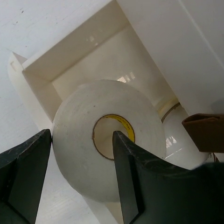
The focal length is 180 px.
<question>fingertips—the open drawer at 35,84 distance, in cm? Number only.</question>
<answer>7.0</answer>
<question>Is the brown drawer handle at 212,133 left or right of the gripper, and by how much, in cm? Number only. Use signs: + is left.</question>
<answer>-7.0</answer>
